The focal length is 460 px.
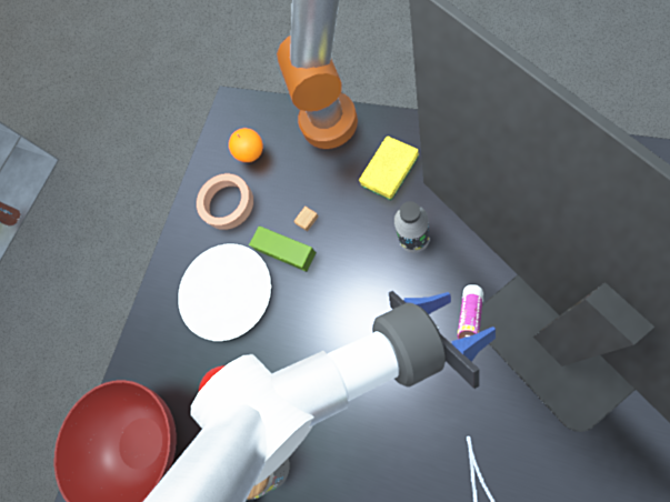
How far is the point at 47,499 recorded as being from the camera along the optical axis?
1.48 metres

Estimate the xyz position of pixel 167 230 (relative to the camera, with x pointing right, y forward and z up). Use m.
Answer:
(-0.322, 0.893, 0.040)

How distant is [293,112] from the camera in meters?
0.91

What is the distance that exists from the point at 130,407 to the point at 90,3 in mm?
2141

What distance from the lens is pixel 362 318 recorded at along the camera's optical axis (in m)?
0.76

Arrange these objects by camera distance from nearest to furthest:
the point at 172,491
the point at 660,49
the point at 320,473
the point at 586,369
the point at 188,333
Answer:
1. the point at 172,491
2. the point at 586,369
3. the point at 320,473
4. the point at 188,333
5. the point at 660,49

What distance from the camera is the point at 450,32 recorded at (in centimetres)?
36.7

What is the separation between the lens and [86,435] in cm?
76.0

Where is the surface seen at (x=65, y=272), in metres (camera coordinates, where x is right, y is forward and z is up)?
(-1.003, 1.734, -0.080)

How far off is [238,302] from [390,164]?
359 mm

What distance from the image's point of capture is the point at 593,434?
2.098 feet

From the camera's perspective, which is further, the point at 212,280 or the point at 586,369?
the point at 212,280

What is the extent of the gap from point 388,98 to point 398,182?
97.8 centimetres

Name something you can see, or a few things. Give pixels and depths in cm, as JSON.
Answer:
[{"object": "monitor", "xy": [561, 224], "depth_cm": 43.2}, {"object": "bowl", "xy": [113, 449], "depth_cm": 77.5}, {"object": "battery", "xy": [470, 312], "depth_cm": 41.2}, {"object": "sponge", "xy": [389, 168], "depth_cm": 80.4}]

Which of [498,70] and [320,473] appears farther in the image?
[320,473]

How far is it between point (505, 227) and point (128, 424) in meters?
0.68

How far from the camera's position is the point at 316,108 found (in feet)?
2.50

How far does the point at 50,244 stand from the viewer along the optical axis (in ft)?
5.87
